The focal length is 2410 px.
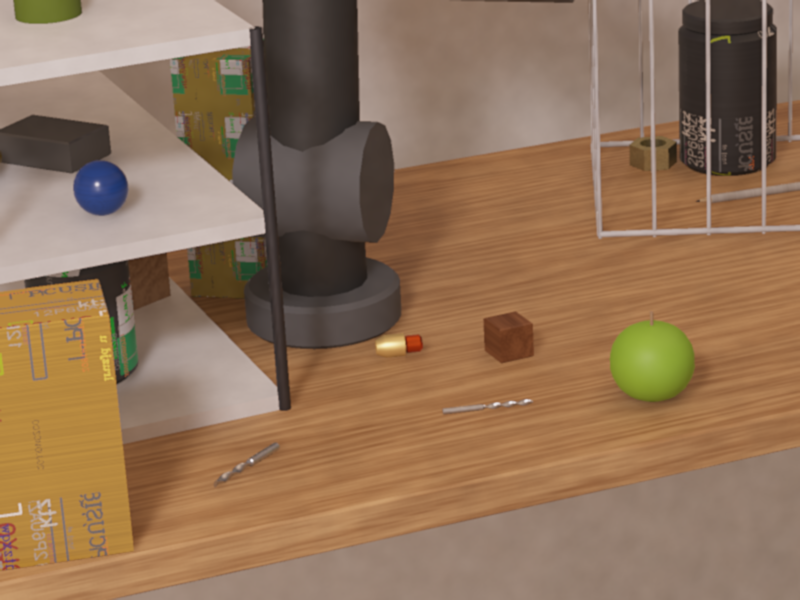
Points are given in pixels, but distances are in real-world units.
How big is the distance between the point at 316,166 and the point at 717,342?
33.4cm

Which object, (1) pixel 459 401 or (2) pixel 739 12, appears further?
(2) pixel 739 12

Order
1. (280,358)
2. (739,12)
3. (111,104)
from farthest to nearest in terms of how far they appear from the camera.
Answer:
(739,12) → (111,104) → (280,358)

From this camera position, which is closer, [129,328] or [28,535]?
[28,535]

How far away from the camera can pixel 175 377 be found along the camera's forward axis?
1804mm

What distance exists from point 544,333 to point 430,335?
0.089 meters

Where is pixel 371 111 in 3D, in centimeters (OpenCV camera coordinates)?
(-2.8, -18.4, 235.2)

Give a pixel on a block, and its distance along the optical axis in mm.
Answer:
[54,143], 1824 mm

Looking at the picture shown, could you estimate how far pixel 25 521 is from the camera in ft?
5.073

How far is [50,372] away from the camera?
151.4 centimetres

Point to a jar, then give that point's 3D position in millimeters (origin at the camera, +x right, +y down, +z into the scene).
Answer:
[727,87], at (293, -190, 2159)

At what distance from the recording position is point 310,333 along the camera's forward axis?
186.2 centimetres

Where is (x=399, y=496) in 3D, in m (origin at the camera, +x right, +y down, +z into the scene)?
(0.000, 0.133, 1.626)

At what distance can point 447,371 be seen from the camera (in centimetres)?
181.7

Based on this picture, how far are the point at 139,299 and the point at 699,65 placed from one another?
569 millimetres

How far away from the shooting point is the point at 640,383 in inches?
67.70

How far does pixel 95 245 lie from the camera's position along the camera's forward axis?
5.504 feet

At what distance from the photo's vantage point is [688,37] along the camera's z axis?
7.101ft

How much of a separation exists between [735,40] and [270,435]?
2.162ft
